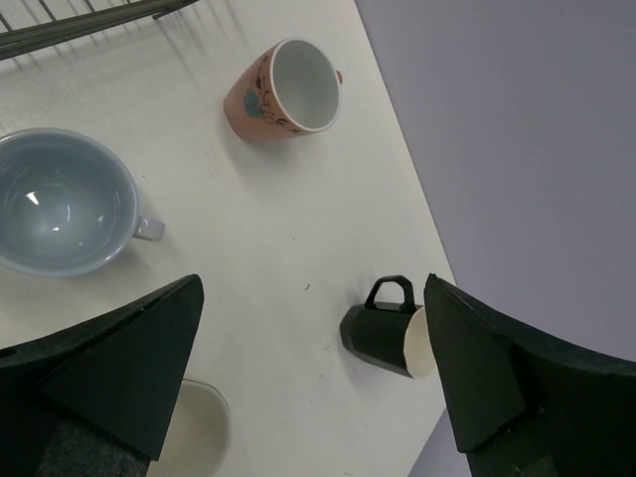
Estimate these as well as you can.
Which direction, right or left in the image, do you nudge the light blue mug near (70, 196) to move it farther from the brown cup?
left
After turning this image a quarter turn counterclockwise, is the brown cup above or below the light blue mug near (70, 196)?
above
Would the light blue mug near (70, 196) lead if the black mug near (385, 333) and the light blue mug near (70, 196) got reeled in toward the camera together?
yes
